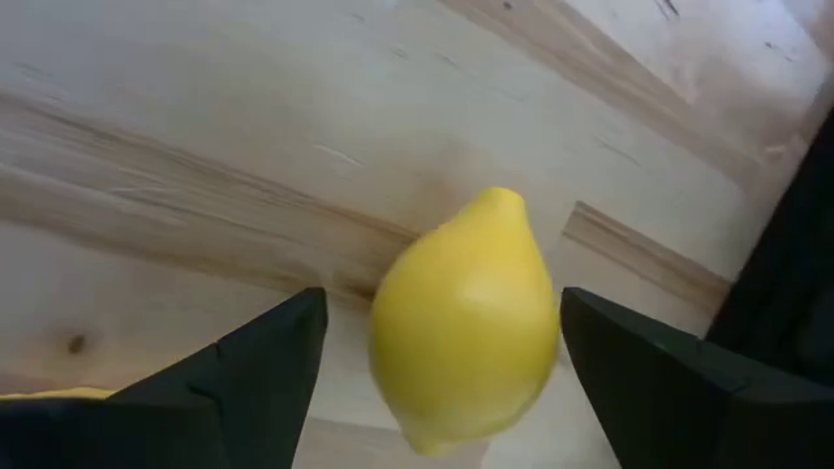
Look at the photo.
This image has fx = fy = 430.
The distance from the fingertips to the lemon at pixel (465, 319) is 0.8 inches.
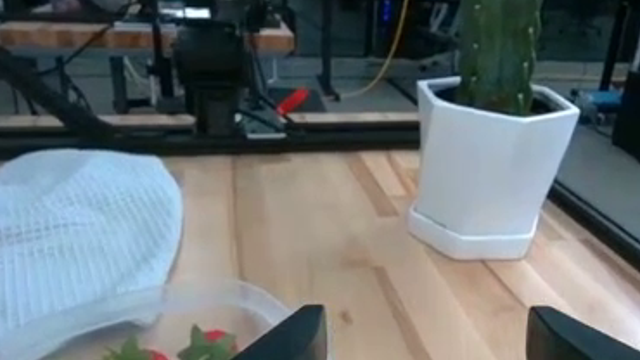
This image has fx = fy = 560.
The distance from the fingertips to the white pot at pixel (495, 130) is 13.5 inches.
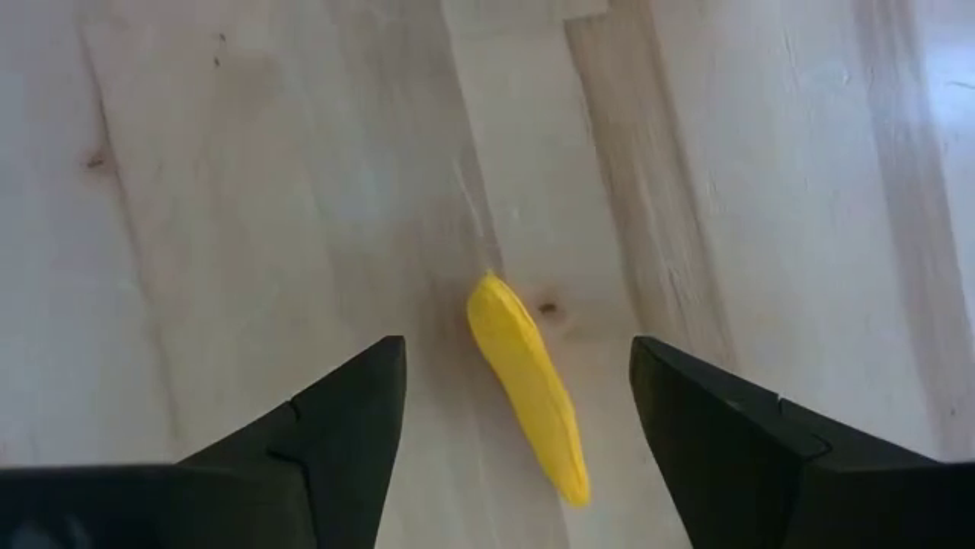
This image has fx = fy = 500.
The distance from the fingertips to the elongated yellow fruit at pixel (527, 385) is 0.7 inches.
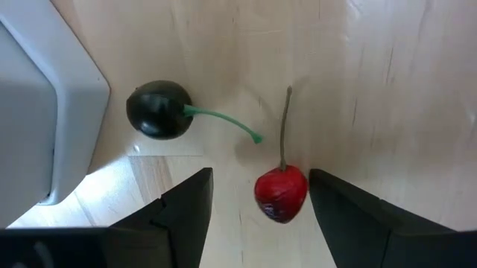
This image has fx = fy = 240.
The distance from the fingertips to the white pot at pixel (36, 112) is 3.6 inches.
